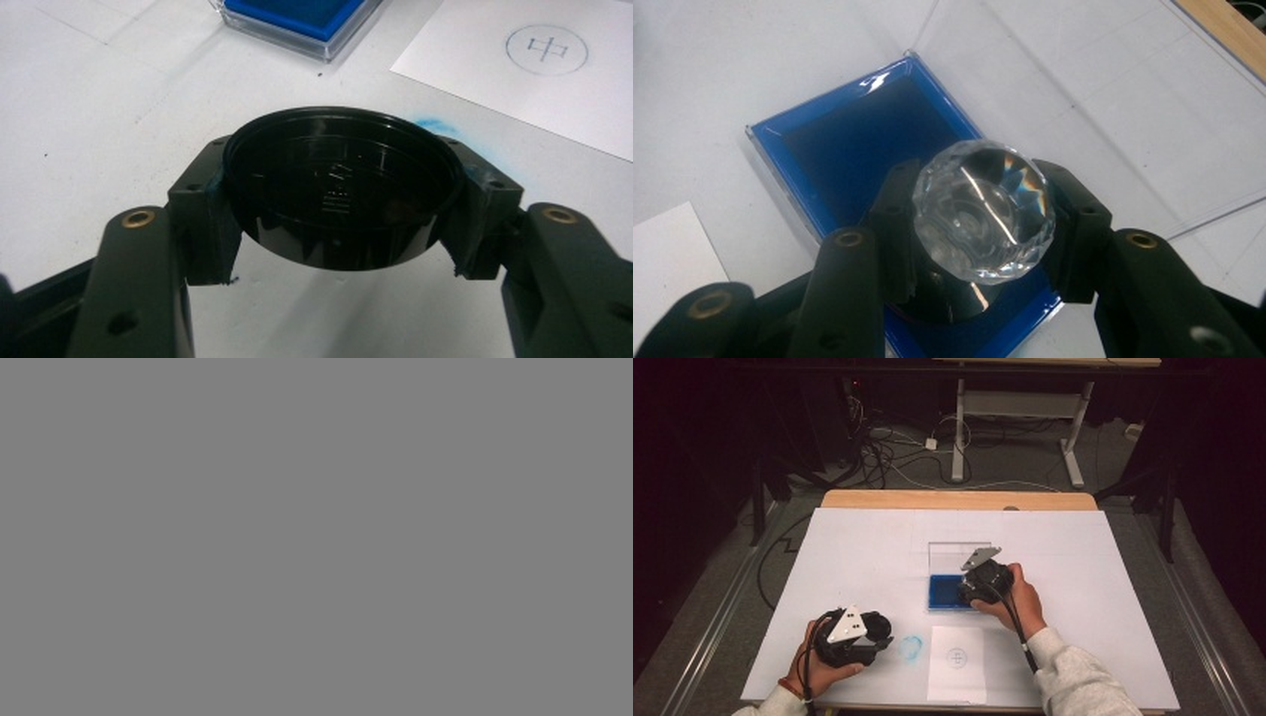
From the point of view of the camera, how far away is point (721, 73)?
0.515 ft

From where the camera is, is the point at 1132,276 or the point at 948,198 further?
the point at 948,198

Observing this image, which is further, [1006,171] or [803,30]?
[803,30]

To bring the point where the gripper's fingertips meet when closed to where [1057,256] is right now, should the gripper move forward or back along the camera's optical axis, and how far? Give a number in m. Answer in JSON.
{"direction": "back", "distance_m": 0.028}

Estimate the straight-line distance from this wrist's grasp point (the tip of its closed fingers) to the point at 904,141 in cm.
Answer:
5.0

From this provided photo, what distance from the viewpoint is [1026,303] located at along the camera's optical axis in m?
0.128

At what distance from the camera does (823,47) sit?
17.4 centimetres

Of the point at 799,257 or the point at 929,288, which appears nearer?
the point at 929,288

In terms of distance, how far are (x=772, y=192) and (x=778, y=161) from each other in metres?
0.018

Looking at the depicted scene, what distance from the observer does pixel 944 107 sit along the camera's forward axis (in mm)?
156

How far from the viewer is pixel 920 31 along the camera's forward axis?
0.191 m

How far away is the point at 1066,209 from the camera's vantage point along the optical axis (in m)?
0.080

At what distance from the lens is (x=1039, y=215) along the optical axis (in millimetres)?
83

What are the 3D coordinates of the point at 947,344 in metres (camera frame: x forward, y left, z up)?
(0.109, 0.001, -0.056)

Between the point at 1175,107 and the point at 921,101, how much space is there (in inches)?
6.71

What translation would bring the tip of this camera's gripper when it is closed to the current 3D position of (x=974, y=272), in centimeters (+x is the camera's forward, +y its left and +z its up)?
(-3.2, 0.3, -1.7)

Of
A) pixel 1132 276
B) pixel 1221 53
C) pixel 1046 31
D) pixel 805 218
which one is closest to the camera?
pixel 1132 276

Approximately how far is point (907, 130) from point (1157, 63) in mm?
189

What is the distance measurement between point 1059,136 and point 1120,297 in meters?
0.129

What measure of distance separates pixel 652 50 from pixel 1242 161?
33.5 cm

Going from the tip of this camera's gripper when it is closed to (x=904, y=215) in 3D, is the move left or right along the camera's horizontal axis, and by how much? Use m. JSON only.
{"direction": "left", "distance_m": 0.019}

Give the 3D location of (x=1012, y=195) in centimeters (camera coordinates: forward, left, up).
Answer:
(8.4, -1.6, -0.4)

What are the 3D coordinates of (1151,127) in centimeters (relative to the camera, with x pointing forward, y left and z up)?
(19.9, -12.5, 3.2)

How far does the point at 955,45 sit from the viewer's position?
193mm

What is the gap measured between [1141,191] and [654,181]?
0.233 metres

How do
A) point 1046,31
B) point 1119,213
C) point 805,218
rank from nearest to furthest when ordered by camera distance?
1. point 805,218
2. point 1119,213
3. point 1046,31

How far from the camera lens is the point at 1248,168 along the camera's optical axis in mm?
202
